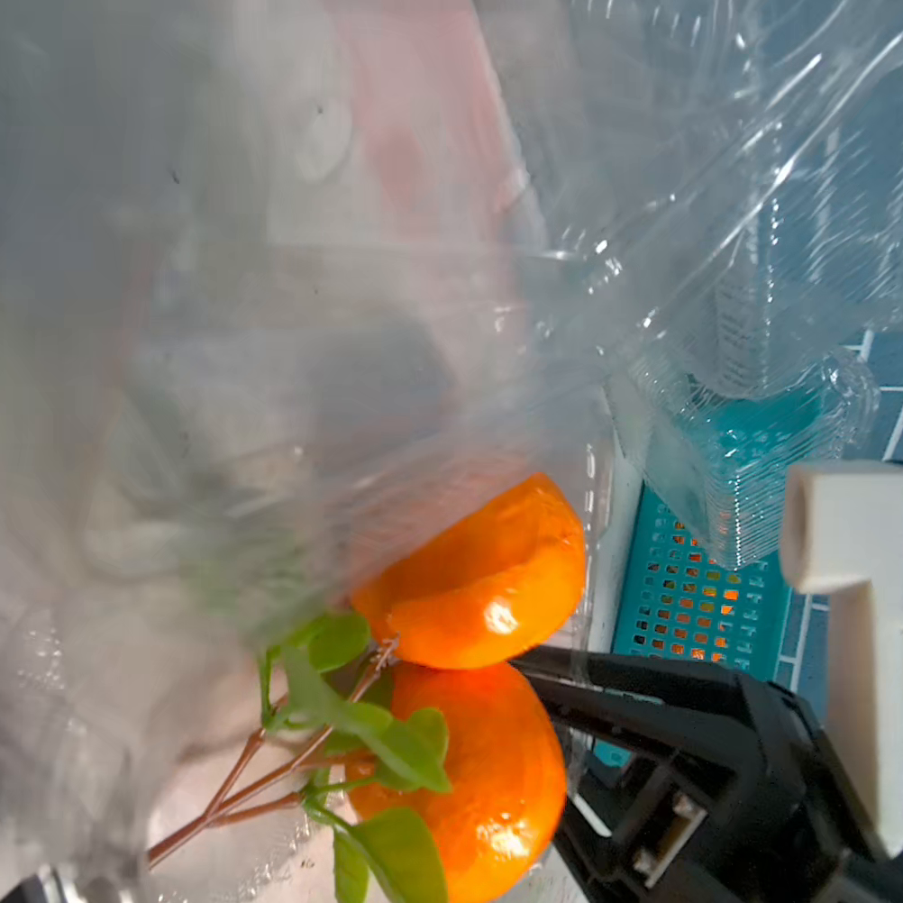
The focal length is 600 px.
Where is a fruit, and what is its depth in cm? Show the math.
Position in the image: (486, 589)
Opposite edges: (397, 650), (583, 528)
Apparent size = sqrt((583 - 397)^2 + (650 - 528)^2) = 222 px
Real size ≈ 5.4 cm
Depth = focal length * real size / apparent size = 600 * 5.4 / 222 = 14.6 cm
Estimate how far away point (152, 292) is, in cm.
11.6
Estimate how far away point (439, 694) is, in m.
0.150
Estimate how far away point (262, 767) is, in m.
0.159
